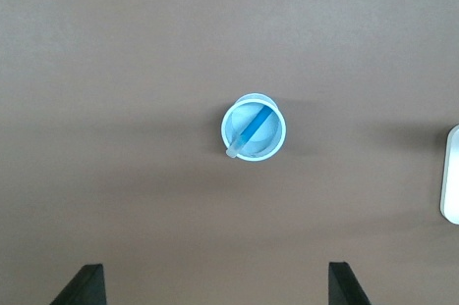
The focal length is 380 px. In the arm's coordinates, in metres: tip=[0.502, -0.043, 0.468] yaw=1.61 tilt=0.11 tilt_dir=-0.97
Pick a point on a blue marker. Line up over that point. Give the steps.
Blue marker: pixel (245, 138)
Where the gripper would land: (257, 121)
Error right in the picture ≈ -0.019 m
Error up in the picture ≈ -0.026 m
Picture right, in the arm's axes = (cos(yaw), sin(yaw)) = (cos(1.61), sin(1.61)) = (-0.039, 0.999)
Picture up, in the arm's axes = (-sin(yaw), cos(yaw)) = (-0.999, -0.039)
Move = error right · picture right + error up · picture up = -0.019 · (-0.039, 0.999) + (-0.026) · (-0.999, -0.039) = (0.027, -0.018) m
Goal = tip + move = (0.502, -0.043) + (0.027, -0.018) = (0.529, -0.061) m
Distance to move = √(0.027² + (-0.018)²) = 0.032 m
Lined up before moving (within 0.02 m)? 0.032 ≥ 0.02, so no
